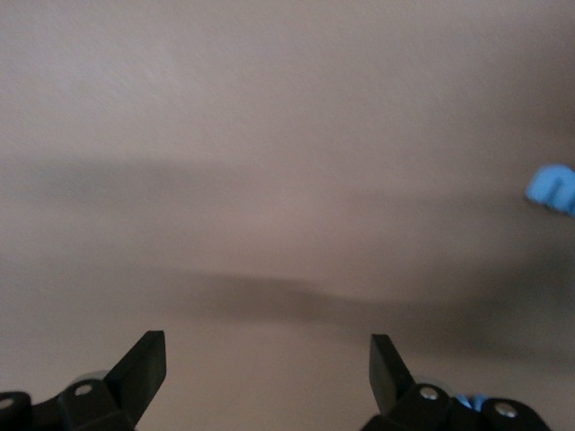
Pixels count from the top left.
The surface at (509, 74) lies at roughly 20.1cm from the camera.
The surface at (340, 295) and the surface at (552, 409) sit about 17.4cm from each other.
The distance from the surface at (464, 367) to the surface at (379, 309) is 7.6cm.
